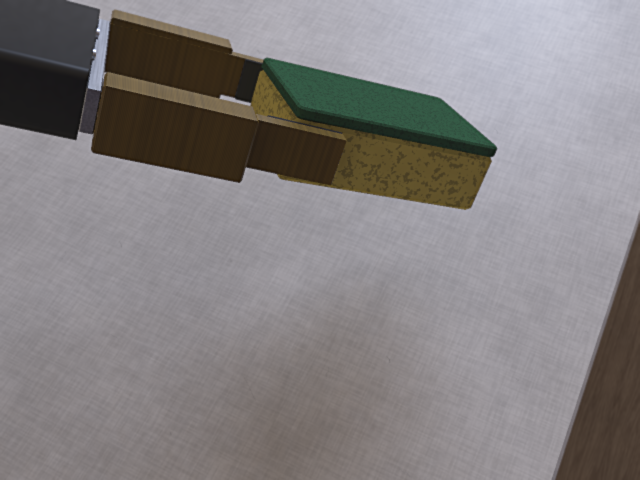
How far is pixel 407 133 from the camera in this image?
368 mm

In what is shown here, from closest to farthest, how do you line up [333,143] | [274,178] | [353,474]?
1. [333,143]
2. [353,474]
3. [274,178]

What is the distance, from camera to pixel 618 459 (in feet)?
3.484

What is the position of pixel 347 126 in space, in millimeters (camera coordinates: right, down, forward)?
(13, -53, 357)

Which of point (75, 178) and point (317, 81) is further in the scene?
point (75, 178)

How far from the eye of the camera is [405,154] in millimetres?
374

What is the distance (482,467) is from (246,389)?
138 millimetres

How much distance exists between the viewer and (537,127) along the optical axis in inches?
21.09

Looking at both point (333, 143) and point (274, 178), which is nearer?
point (333, 143)

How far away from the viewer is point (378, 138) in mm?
366

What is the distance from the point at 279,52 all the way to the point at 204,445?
11.88 inches

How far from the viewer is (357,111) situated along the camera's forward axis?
0.367 metres

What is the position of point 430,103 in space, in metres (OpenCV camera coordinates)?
(0.061, -0.076, 0.426)

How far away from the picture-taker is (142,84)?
31.7cm

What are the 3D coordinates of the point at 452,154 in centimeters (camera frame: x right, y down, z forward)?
(6.6, -4.2, 38.3)

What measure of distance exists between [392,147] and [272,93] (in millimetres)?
66

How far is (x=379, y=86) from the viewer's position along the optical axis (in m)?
0.424

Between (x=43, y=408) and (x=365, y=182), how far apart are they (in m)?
0.229

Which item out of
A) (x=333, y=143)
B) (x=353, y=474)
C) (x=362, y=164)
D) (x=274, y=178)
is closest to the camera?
(x=333, y=143)

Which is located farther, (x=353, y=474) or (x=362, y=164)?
(x=353, y=474)

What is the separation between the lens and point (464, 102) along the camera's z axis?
55.0 centimetres

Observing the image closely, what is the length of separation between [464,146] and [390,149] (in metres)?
0.040

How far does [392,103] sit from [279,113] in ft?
0.218
